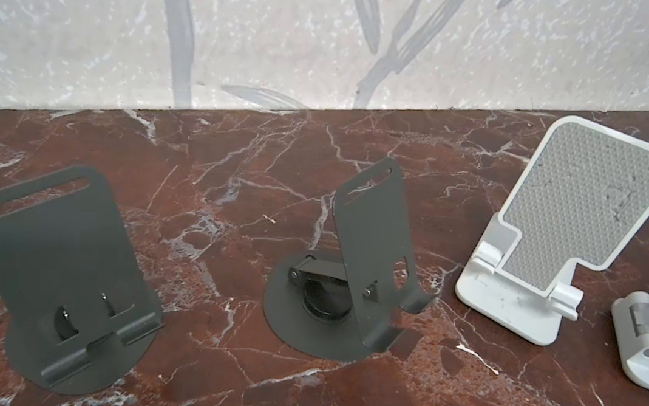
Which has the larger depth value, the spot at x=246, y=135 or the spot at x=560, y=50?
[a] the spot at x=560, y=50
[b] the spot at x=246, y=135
a
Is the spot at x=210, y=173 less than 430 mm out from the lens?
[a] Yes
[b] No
a
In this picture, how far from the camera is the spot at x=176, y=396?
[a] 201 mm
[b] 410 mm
a
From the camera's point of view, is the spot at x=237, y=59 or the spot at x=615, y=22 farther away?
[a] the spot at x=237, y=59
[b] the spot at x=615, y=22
b
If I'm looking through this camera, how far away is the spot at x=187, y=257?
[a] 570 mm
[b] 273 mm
b
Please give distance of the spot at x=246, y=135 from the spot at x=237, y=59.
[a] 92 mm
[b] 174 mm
a
